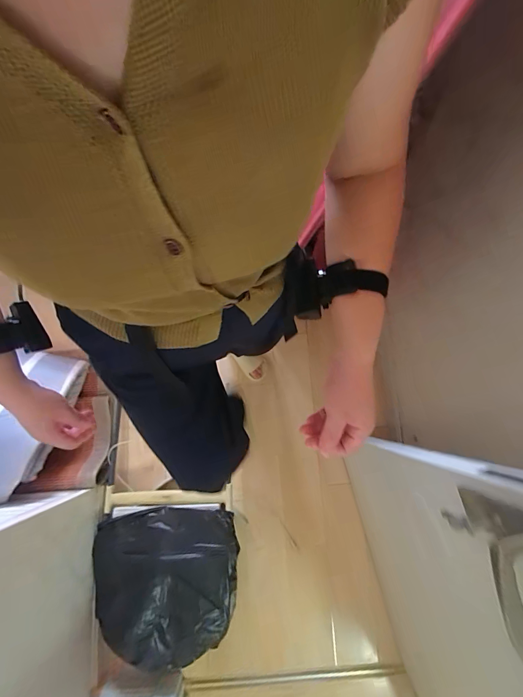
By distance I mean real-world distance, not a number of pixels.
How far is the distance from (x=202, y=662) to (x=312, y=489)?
0.698 m

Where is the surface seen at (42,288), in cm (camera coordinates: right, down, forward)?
(-16.1, -4.4, 23.9)

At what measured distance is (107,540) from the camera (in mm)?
1107

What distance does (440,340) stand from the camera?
90.1 centimetres

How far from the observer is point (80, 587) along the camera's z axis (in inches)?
43.24

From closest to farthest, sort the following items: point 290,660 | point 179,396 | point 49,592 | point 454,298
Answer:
point 179,396 < point 454,298 < point 49,592 < point 290,660

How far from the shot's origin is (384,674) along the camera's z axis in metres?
1.124

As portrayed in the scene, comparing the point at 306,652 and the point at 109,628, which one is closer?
the point at 109,628

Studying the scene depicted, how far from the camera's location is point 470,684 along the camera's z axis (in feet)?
2.603

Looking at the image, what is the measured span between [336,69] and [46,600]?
136.0 centimetres

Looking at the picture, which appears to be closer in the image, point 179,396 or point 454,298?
point 179,396

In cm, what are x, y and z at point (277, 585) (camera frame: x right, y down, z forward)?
(5.7, 86.2, 118.4)

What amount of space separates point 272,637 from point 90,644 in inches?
24.18

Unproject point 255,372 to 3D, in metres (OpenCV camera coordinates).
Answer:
(-0.024, 0.094, 1.286)

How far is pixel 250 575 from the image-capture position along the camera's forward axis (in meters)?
1.173

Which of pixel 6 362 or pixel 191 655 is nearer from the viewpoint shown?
pixel 6 362

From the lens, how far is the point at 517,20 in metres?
0.572

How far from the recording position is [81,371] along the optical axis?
1286 mm

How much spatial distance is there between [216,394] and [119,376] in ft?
0.606

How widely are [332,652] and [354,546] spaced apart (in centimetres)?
36.9

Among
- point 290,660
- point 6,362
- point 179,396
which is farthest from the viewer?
point 290,660

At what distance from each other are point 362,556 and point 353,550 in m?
0.036

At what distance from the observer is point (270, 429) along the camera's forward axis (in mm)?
1271
